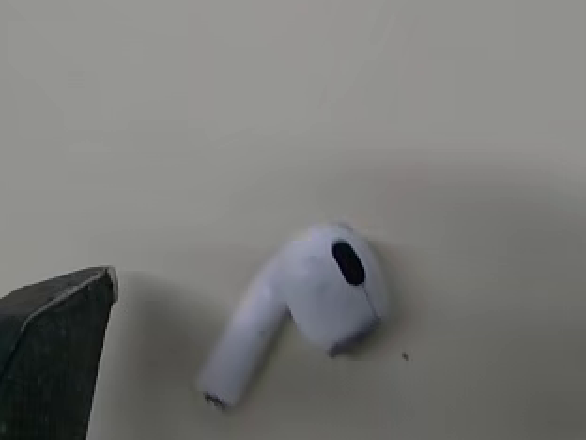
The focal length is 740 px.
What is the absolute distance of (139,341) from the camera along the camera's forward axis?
0.110m

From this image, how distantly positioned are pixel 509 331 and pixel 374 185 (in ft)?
0.098

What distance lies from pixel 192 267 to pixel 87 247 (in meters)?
0.018

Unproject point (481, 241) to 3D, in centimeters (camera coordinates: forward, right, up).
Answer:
(11.0, 2.8, -0.3)

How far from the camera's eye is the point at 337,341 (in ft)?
0.345

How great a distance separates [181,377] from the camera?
107mm

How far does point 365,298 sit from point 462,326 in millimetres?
15

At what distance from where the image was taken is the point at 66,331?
0.277 feet

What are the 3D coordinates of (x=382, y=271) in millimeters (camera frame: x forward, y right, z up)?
(110, 13, -8)

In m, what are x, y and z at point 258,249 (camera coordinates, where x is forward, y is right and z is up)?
(0.113, -0.005, -0.004)

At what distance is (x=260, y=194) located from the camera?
0.116m

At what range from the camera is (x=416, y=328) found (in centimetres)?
10.6

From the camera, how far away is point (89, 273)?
10.6cm

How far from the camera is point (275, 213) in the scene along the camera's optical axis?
0.376 feet

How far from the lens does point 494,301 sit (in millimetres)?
106
